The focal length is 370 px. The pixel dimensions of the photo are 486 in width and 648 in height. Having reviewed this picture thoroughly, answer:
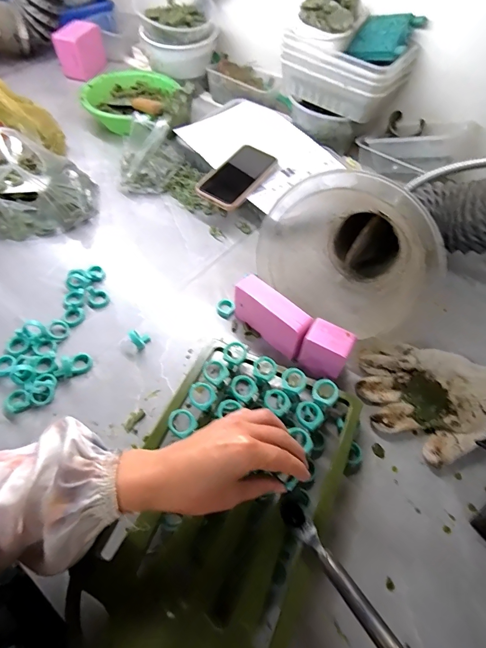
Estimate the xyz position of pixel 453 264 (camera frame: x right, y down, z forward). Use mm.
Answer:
(347, -98, 614)

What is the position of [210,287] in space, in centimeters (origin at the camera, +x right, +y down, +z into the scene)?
(-5.0, -5.6, 57.2)

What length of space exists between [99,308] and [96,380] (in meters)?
0.117

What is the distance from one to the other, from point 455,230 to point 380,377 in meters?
0.252

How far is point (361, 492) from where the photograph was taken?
1.363 ft

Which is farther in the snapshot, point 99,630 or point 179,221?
point 179,221

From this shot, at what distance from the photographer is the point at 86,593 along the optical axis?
319 millimetres

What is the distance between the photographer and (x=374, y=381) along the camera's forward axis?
0.488 meters

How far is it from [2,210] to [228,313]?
0.381m

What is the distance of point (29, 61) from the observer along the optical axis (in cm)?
93.8

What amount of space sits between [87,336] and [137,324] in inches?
2.65

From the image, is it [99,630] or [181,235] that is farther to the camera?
[181,235]

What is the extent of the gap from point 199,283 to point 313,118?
428mm

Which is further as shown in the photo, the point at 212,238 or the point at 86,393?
the point at 212,238

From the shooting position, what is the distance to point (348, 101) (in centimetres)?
67.1

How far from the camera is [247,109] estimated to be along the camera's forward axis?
2.565ft

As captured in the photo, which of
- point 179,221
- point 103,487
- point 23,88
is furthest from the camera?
point 23,88

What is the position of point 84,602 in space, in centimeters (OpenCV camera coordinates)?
(-13.4, 23.6, 31.5)

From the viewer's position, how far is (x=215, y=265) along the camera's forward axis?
23.59 inches

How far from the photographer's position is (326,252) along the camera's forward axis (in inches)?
21.78

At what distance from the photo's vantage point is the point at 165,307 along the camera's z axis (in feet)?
1.784

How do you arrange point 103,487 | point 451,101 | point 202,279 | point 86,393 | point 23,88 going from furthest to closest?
point 451,101 → point 23,88 → point 202,279 → point 86,393 → point 103,487

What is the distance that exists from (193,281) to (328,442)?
12.03 inches
